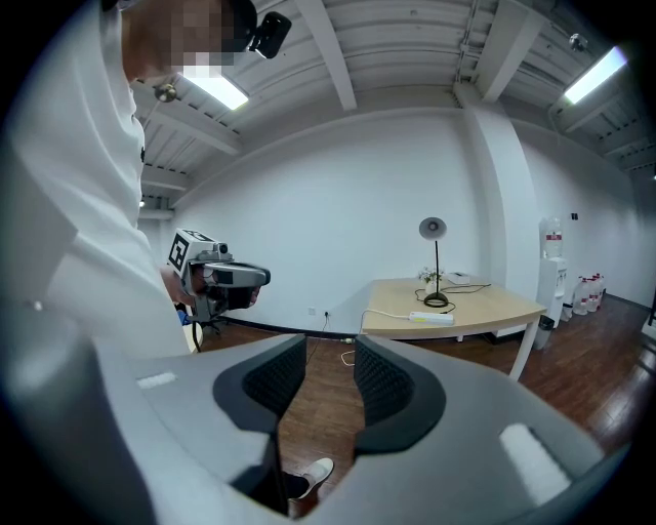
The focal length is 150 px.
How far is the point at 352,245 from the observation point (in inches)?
63.90

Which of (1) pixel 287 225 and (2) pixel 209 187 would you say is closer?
(1) pixel 287 225

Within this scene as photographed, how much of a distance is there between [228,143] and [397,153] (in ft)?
7.478

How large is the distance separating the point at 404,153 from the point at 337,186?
80.1cm

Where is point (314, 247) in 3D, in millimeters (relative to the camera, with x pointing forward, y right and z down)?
(1759, -173, -147)

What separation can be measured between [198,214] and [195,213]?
14.7 cm

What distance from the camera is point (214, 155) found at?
2148 mm

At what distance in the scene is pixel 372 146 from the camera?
4.681ft

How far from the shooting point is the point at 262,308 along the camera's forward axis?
2.130m

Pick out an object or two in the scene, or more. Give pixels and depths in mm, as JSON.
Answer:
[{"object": "strip", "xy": [433, 317], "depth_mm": 592}]

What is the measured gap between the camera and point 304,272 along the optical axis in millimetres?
1832

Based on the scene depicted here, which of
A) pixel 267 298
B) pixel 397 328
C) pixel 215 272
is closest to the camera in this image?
pixel 215 272

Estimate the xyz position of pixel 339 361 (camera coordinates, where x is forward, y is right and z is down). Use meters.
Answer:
(1.418, 0.107, 1.032)

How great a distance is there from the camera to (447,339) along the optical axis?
1.312 m

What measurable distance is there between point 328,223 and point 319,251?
33.8 centimetres

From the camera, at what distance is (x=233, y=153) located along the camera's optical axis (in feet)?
6.256

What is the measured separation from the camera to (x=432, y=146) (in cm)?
123.6

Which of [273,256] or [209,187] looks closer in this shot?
[273,256]
